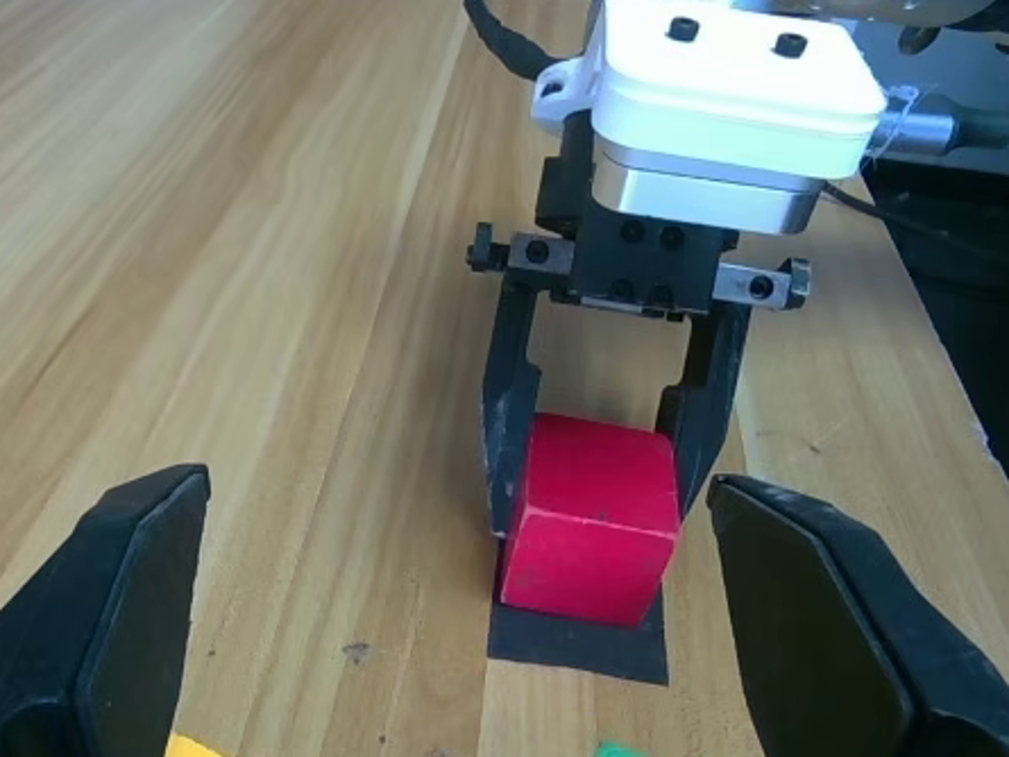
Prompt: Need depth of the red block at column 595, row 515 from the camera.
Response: 23.8 centimetres

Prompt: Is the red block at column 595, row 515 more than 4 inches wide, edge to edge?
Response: No

